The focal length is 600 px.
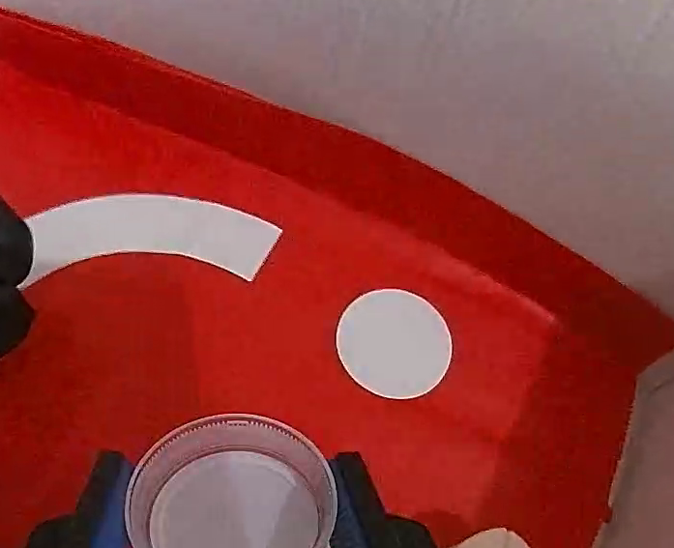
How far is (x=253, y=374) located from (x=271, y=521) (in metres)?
0.05

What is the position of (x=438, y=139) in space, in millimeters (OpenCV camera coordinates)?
(28, -36, 156)

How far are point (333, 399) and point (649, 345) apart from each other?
0.10 m

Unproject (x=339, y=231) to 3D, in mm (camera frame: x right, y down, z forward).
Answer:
(1, -12, 175)

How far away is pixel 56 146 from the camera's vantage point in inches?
6.65

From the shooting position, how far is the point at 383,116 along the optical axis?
0.16 metres

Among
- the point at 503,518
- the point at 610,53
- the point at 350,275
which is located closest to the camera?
the point at 610,53

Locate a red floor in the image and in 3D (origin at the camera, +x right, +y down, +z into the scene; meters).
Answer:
(134, 166), at (-0.060, -0.033, 0.171)

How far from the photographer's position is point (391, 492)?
0.463 feet

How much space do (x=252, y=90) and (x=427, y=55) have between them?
0.184 feet

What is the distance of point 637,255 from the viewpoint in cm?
14.8

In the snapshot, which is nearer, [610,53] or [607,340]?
[610,53]

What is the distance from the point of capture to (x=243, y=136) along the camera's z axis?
17.6cm

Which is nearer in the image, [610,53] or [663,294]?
[610,53]

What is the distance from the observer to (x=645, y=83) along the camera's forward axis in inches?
4.58

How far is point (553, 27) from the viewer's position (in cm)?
11.9

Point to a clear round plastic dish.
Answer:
(231,524)

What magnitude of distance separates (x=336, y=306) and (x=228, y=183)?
50mm

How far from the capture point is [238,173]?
0.18 metres
